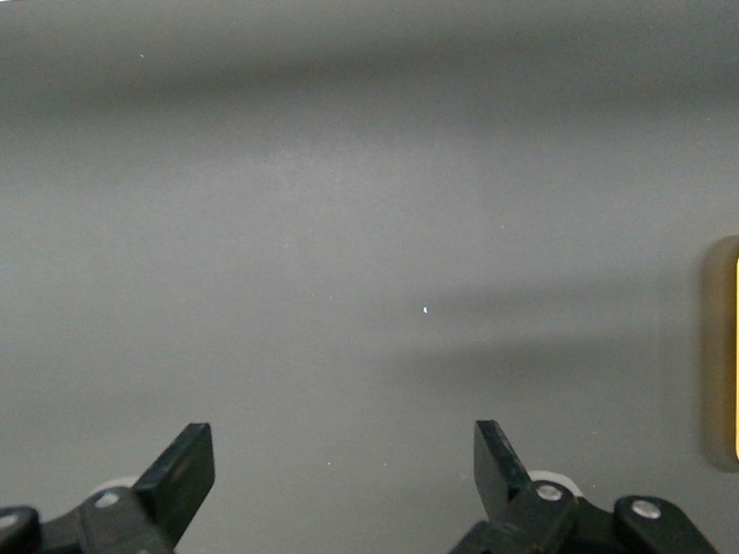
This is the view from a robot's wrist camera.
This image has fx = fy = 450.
| point (x=375, y=40) camera range (inches) | 18.1 |
| measured distance point (x=580, y=214) to point (x=375, y=40) (inches) | 11.0 |
| depth of point (x=535, y=115) (inches) | 18.1 |
| range to point (x=424, y=174) (inches) | 18.7 |
| point (x=625, y=402) range from camera (inches) | 19.5 |
